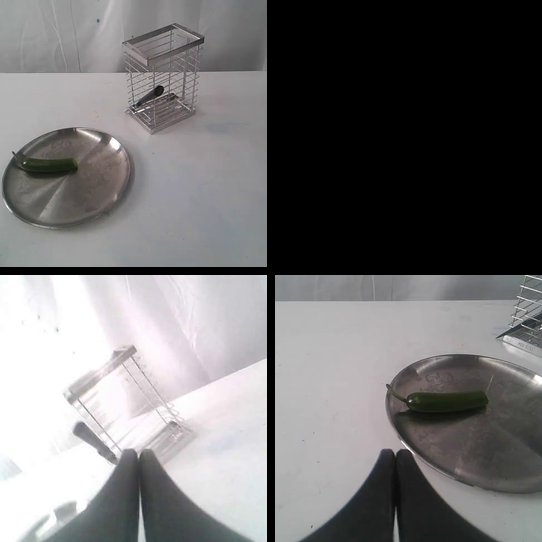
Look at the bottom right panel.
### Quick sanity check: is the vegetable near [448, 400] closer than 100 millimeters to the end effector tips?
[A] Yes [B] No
B

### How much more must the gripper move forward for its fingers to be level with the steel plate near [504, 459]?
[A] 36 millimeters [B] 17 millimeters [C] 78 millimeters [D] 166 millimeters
D

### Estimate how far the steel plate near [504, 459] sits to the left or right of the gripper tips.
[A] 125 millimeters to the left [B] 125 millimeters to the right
B

